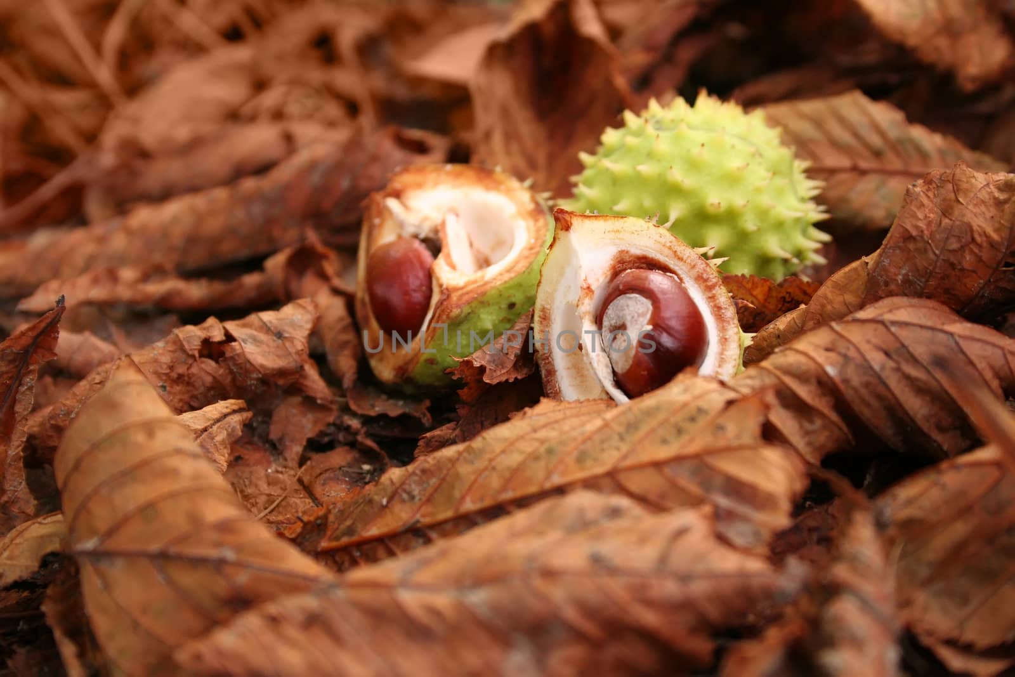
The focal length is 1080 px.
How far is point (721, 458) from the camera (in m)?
0.161
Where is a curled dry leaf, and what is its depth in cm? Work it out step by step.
Pixel: (590, 455)
Endpoints: (306, 524), (789, 451)
Apparent size = sqrt((789 - 306)^2 + (524 - 451)^2) = 488 px
Real size ≈ 7.7 cm
Depth = focal length * real size / apparent size = 1080 * 7.7 / 488 = 17.0 cm
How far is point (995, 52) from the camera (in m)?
0.272
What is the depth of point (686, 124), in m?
0.229
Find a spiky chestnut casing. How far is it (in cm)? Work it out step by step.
Pixel: (708, 184)
Endpoints: (581, 154), (828, 238)
Apparent size = sqrt((828 - 581)^2 + (238 - 154)^2) = 261 px
Real size ≈ 5.5 cm
Depth = focal length * real size / apparent size = 1080 * 5.5 / 261 = 22.8 cm
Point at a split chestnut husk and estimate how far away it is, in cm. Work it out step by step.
Pixel: (446, 268)
Endpoints: (380, 380), (500, 172)
Apparent size = sqrt((500 - 380)^2 + (380 - 172)^2) = 240 px
Real size ≈ 5.2 cm
Depth = focal length * real size / apparent size = 1080 * 5.2 / 240 = 23.4 cm
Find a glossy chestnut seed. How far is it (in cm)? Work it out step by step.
Pixel: (661, 325)
Endpoints: (642, 269), (656, 387)
Apparent size = sqrt((656 - 642)^2 + (387 - 269)^2) = 119 px
Real size ≈ 2.2 cm
Depth = focal length * real size / apparent size = 1080 * 2.2 / 119 = 20.0 cm
